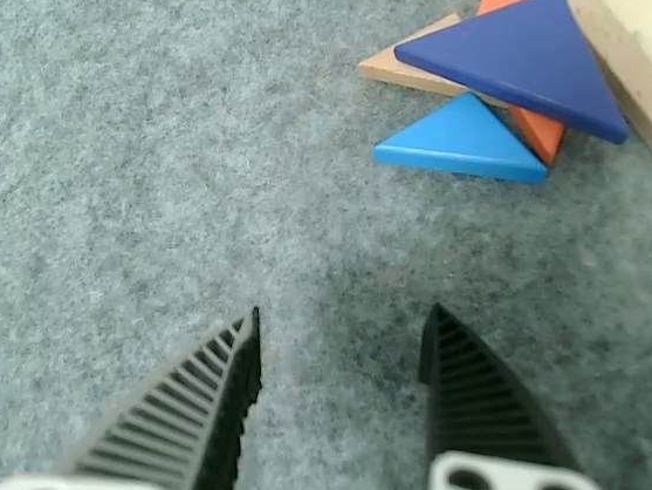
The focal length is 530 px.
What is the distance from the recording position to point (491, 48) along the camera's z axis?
0.451ft

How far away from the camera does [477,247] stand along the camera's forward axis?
5.61 inches

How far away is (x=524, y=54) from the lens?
13.5cm

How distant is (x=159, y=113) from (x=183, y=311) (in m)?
0.07

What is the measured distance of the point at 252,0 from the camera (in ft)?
0.59

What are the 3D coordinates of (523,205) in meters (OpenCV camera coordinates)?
(0.051, -0.010, 0.141)

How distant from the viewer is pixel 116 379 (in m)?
0.16

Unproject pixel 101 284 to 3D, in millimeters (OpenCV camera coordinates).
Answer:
(-73, 13, 171)

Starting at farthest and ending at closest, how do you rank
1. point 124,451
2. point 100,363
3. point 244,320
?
point 100,363 > point 244,320 > point 124,451

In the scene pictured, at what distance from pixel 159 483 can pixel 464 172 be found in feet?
0.35

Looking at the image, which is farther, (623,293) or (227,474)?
(623,293)

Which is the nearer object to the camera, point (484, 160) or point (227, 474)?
point (227, 474)

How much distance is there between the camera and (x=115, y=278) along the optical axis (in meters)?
0.17

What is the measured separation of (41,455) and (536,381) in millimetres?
144

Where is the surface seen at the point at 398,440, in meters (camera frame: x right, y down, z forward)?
(0.018, 0.049, 0.138)

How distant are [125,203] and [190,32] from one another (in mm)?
65

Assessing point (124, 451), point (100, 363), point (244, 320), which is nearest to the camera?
point (124, 451)

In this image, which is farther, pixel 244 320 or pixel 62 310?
pixel 62 310

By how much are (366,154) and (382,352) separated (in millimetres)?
57

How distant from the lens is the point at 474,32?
0.459ft

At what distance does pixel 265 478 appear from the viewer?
14.2 centimetres

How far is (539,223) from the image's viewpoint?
14.0 centimetres

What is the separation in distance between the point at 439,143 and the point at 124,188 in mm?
104
